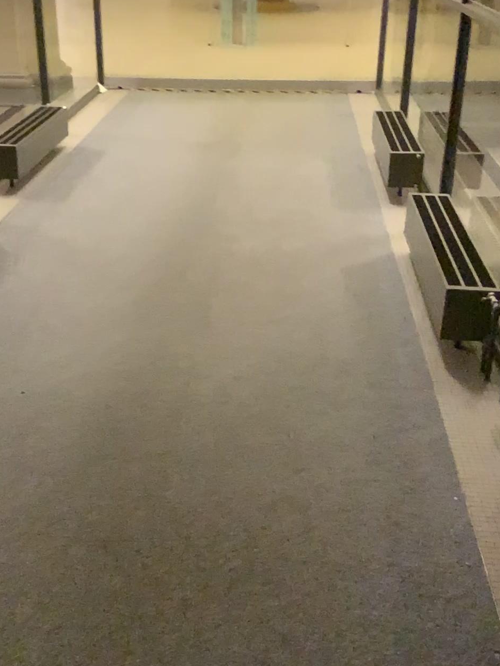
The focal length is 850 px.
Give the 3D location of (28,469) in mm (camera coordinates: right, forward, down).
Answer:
(-672, 2585, 413)

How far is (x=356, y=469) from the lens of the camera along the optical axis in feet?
8.61

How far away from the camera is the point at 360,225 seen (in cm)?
454

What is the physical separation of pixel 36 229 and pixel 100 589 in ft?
8.90

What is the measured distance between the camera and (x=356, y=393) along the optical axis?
303 centimetres

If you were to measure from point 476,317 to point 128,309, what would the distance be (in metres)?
1.43

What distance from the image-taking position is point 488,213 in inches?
176

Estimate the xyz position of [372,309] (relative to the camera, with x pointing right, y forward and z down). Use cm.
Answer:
(52, 365, -10)

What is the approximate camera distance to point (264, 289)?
3811 mm

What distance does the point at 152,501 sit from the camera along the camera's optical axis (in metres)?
2.46

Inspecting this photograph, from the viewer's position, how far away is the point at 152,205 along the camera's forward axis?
4.80m

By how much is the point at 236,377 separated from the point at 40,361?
751mm

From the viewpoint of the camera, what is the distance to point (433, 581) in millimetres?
2199

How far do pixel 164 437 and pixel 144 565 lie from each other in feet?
1.96

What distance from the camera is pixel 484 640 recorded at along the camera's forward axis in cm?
202

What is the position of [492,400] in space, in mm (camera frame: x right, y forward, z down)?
(848, 3026, 237)

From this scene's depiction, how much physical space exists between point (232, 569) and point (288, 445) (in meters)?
0.59
